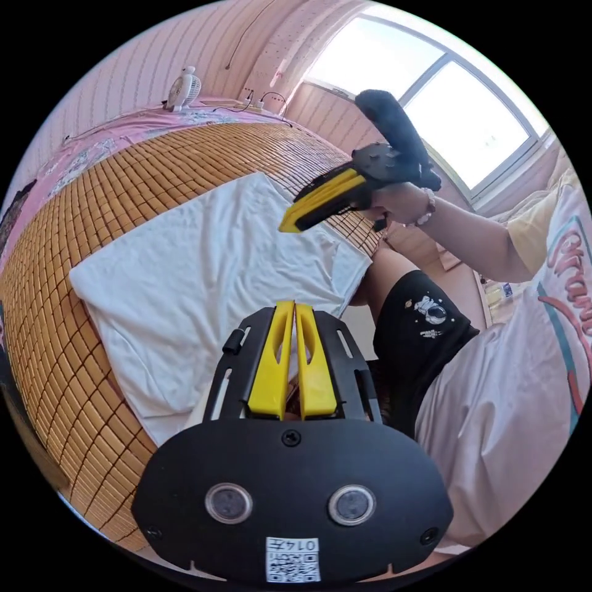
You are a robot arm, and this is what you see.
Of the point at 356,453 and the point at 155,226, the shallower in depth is the point at 356,453.
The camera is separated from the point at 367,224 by forty-nine centimetres.
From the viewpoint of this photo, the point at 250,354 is eight centimetres away.
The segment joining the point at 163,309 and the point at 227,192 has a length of twenty-seven centimetres.
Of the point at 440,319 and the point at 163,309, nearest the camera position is the point at 163,309.
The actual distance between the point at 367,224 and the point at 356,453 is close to fifty-seven centimetres.
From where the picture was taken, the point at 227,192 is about thirty-one centimetres away.
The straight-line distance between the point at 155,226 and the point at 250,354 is thirty centimetres.
